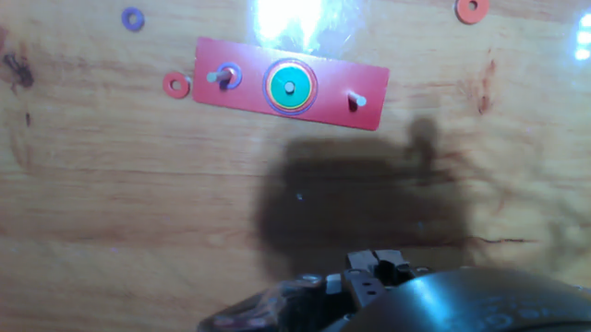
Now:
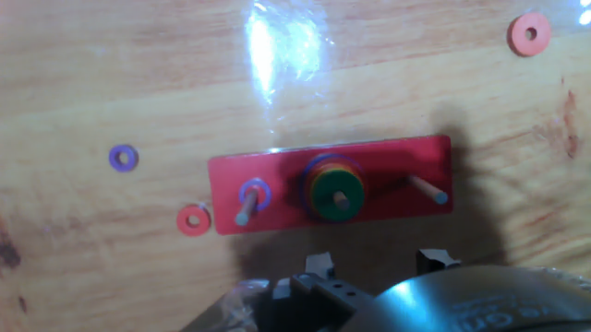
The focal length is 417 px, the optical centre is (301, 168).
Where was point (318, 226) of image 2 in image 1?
[272, 116]
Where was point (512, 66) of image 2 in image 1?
[453, 28]
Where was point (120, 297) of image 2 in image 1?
[105, 132]
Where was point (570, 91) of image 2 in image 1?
[492, 61]
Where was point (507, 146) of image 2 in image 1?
[433, 91]
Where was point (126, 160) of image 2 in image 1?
[134, 22]
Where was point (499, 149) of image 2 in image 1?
[426, 92]
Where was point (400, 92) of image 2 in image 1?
[362, 25]
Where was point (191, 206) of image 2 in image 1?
[177, 73]
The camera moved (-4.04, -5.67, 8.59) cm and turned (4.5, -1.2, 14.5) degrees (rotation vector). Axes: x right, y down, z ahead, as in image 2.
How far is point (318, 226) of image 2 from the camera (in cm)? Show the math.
Same point in image 1: (272, 116)
Lens distortion: small
Without the rotation = (272, 116) rotated by (-4.5, 1.2, -14.5) degrees = (273, 156)
Shift in y = 156 - 226 = -70 px
Pixels from centre = 156 - 168 = -12 px
Depth = (focal length * move down - pixels from centre * move ahead) / shift = (417 * (-5.67) - (-12) * 8.59) / (-70) = (-2364.39 - (-103.08)) / (-70) = -2261.31 / (-70) = 32.3 cm
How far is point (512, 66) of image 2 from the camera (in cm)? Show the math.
Same point in image 1: (453, 28)
Lens distortion: small
Without the rotation = (453, 28) rotated by (-4.5, 1.2, -14.5) degrees = (424, 29)
Shift in x = 424 - 512 = -88 px
Pixels from centre = 424 - 301 = 123 px
Depth = (focal length * move right - pixels from centre * move ahead) / shift = (417 * (-4.04) - 123 * 8.59) / (-88) = (-1684.68 - 1056.57) / (-88) = -2741.25 / (-88) = 31.2 cm
